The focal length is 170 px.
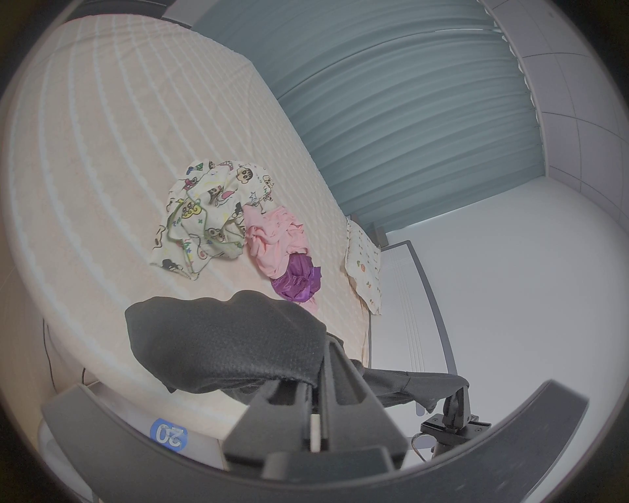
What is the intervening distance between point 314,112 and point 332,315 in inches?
63.67

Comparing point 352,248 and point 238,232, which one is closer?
point 238,232

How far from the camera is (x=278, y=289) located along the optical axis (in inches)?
17.39

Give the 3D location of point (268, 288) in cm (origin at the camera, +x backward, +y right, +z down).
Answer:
(-42.3, -11.6, 9.5)

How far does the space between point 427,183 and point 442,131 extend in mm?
521

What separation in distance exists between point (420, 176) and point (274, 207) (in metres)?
1.569

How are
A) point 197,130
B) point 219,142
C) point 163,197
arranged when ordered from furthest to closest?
1. point 219,142
2. point 197,130
3. point 163,197

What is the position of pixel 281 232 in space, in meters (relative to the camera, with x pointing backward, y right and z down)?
(-0.425, -0.080, -0.048)

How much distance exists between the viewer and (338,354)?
0.078m

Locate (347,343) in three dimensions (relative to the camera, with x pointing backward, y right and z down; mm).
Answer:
(-706, 153, 415)

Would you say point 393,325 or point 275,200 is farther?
point 393,325

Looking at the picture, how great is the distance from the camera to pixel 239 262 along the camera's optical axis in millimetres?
370

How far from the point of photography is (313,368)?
0.066 metres

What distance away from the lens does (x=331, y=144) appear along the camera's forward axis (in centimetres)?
140.9

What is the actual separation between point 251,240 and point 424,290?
3.625 feet

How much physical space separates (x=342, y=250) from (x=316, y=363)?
992mm

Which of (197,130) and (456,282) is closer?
(197,130)

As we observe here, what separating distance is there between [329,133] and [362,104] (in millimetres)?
391

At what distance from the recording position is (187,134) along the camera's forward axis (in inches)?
12.25

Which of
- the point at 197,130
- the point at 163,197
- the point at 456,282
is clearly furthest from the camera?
the point at 456,282

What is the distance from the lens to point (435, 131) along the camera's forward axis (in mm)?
1104

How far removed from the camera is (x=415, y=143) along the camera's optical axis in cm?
122.2

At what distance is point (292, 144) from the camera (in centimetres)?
92.8
